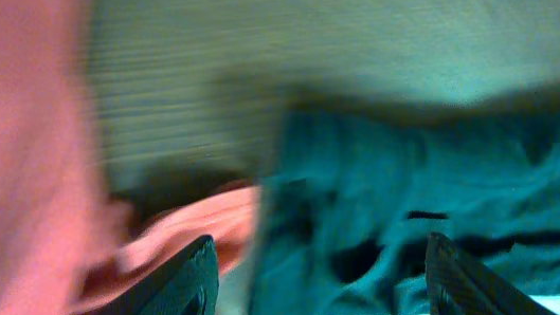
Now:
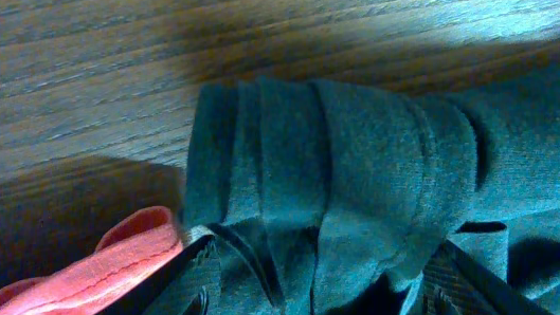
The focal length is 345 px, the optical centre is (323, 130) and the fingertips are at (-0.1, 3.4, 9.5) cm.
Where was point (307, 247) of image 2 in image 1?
[331, 203]
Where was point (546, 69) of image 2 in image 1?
[465, 121]
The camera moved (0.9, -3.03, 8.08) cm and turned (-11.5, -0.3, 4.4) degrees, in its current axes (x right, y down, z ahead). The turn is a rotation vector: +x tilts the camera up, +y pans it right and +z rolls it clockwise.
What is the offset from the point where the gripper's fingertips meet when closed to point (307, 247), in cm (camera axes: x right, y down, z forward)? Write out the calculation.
Match in image 1: (331, 203)
Lens distortion: small
Without the rotation = (331, 203) rotated by (11.5, 0.3, -4.4) degrees = (335, 132)
Shift in y = 132 - 247 = -115 px
Pixels from centre = 132 - 130 = 2 px
Depth = (focal length * move down - pixels from centre * move ahead) / shift = (345 * (-3.03) - 2 * 8.08) / (-115) = (-1045.35 - 16.16) / (-115) = -1061.51 / (-115) = 9.2 cm
Right of the camera = (x - centre x) * depth / focal length = (307 - 323) * 9.2 / 345 = -0.4 cm
Down from the camera = (y - centre y) * depth / focal length = (247 - 130) * 9.2 / 345 = 3.1 cm
Offset = (right, down, depth) - fingertips = (-0.4, 3.1, 9.2) - (-0.1, 3.4, 9.5) = (-0.3, -0.3, -0.3) cm
Would the fingertips close on that exact spot? yes
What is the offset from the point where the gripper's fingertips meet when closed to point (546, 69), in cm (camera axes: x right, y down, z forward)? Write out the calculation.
Match in image 1: (465, 121)
Lens distortion: small
Without the rotation = (465, 121) rotated by (11.5, 0.3, -4.4) degrees = (467, 39)
Shift in x = 467 - 546 = -79 px
Pixels from centre = 467 - 323 = 144 px
Depth = (focal length * move right - pixels from centre * move ahead) / shift = (345 * 0.9 - 144 * 8.08) / (-79) = (310.5 - 1163.52) / (-79) = -853.02 / (-79) = 10.8 cm
Right of the camera = (x - centre x) * depth / focal length = (546 - 323) * 10.8 / 345 = 7.0 cm
Down from the camera = (y - centre y) * depth / focal length = (69 - 130) * 10.8 / 345 = -1.9 cm
Offset = (right, down, depth) - fingertips = (7.0, -1.9, 10.8) - (-0.1, 3.4, 9.5) = (7.1, -5.3, 1.3) cm
Would the fingertips close on that exact spot? no
